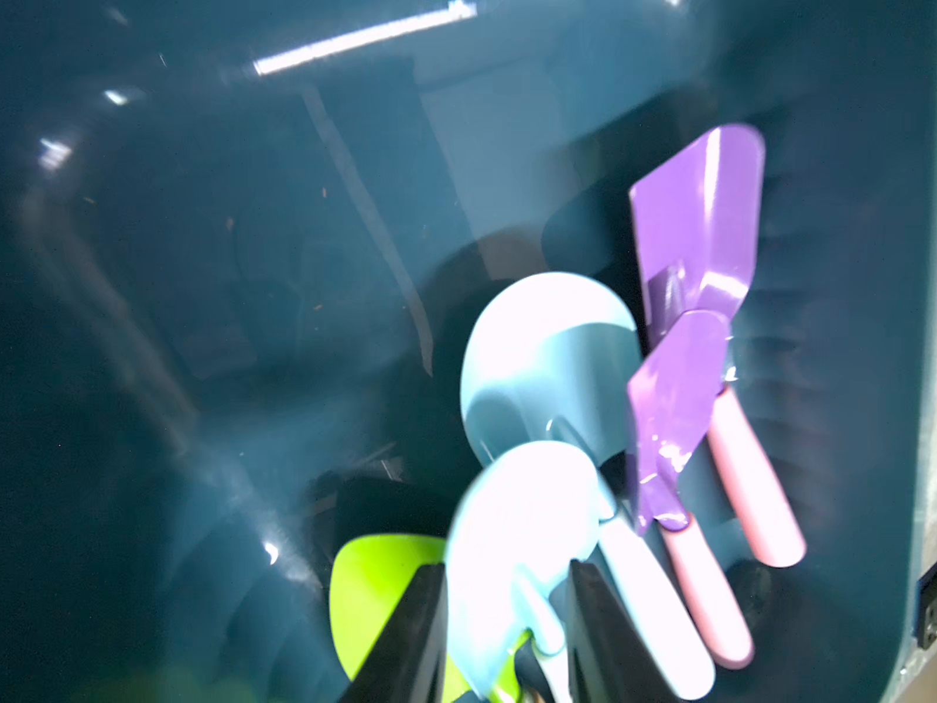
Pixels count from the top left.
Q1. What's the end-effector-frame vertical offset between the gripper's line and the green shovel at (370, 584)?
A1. 2.5 cm down

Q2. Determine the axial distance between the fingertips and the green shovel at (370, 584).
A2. About 1.6 cm

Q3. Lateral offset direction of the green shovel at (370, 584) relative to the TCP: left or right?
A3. Left

